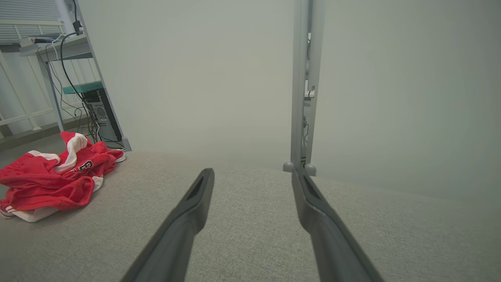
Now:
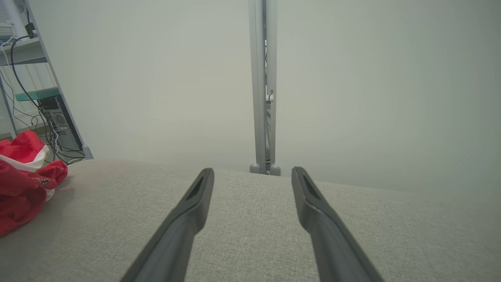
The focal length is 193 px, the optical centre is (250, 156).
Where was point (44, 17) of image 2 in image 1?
[91, 14]
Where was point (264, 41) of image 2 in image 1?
[308, 34]
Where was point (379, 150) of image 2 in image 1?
[432, 155]
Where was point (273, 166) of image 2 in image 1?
[308, 165]
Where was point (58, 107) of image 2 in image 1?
[99, 100]
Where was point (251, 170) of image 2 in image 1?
[284, 168]
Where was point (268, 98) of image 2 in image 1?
[308, 94]
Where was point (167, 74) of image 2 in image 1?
[205, 70]
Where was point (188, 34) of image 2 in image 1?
[228, 28]
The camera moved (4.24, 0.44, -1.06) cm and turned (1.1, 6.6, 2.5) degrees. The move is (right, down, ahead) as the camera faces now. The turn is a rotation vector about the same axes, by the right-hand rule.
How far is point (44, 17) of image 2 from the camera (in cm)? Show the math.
Same point in image 1: (91, 14)
Lens distortion: too large to triangulate
Estimated depth ≈ 72.6 cm
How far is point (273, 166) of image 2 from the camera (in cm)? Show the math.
Same point in image 1: (308, 165)
Lens distortion: small
With the camera's turn undone = (308, 165) rotated by (-1.1, -6.6, -2.5) degrees = (285, 166)
Parallax in x = 285 − 273 = 12 px
Pixels from centre = 285 − 250 = 35 px
Depth = (focal length × move right − pixels from centre × move ahead) ÷ parallax = (193 × 4.24 − 35 × (-1.06)) ÷ 12 = (818.32 − (-37.1)) ÷ 12 = 855.42 ÷ 12 = 71.3 cm
